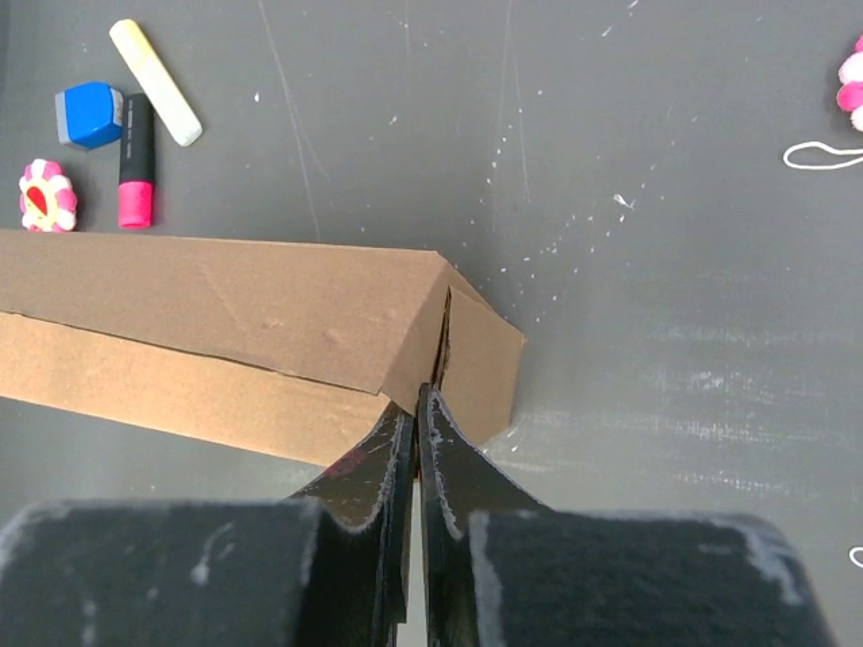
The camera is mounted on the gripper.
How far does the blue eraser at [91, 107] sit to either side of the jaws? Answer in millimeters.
left by 263 mm

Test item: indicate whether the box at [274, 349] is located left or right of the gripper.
left

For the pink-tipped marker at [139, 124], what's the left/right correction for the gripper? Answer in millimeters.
left by 222 mm

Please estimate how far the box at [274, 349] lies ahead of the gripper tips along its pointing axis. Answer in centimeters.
2.1 cm

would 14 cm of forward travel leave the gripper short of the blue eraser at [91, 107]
yes

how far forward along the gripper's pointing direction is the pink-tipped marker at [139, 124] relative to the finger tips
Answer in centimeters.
30.3 cm

